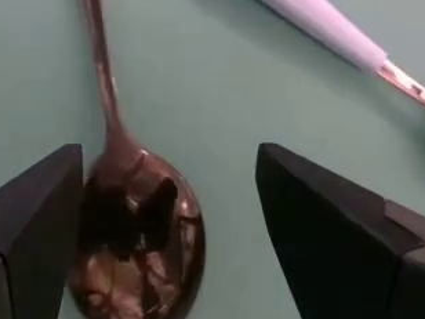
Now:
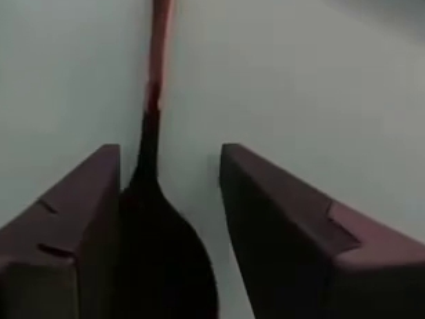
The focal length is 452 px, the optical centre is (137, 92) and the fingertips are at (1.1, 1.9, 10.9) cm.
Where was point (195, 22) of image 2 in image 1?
[120, 31]
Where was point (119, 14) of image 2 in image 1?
[58, 15]
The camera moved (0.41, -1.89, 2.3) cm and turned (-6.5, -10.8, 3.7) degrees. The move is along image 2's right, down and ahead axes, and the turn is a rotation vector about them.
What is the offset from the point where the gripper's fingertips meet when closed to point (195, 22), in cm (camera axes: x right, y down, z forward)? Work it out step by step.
Same point in image 1: (120, 31)
Lens distortion: small
With the camera's turn undone = (120, 31) rotated by (6.5, 10.8, -3.7) degrees = (201, -25)
Shift in y = -25 − 22 = -47 px
Pixels from centre = -25 − 92 = -117 px
Depth = (focal length × move down − pixels from centre × move ahead) / shift = (452 × (-1.89) − (-117) × 2.3) / (-47) = (-854.28 − (-269.1)) / (-47) = -585.18 / (-47) = 12.5 cm
Right of the camera = (x − centre x) × depth / focal length = (195 − 137) × 12.5 / 452 = 1.6 cm
Down from the camera = (y − centre y) × depth / focal length = (22 − 92) × 12.5 / 452 = -1.9 cm
Offset = (right, down, depth) − fingertips = (1.6, -1.9, 12.5) − (1.1, 1.9, 10.9) = (0.5, -3.8, 1.6) cm
Would closing now pinch that exact spot? no
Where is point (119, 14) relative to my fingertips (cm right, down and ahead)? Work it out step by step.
Same point in image 1: (58, 15)
Lens distortion: small
With the camera's turn undone = (58, 15) rotated by (6.5, 10.8, -3.7) degrees = (137, -35)
Shift in y = -35 − 14 = -49 px
Pixels from centre = -35 − 92 = -127 px
Depth = (focal length × move down − pixels from centre × move ahead) / shift = (452 × (-1.89) − (-127) × 2.3) / (-49) = (-854.28 − (-292.1)) / (-49) = -562.18 / (-49) = 11.5 cm
Right of the camera = (x − centre x) × depth / focal length = (119 − 137) × 11.5 / 452 = -0.5 cm
Down from the camera = (y − centre y) × depth / focal length = (14 − 92) × 11.5 / 452 = -2.0 cm
Offset = (right, down, depth) − fingertips = (-0.5, -2.0, 11.5) − (1.1, 1.9, 10.9) = (-1.6, -3.9, 0.6) cm
Would closing now pinch that exact spot? no
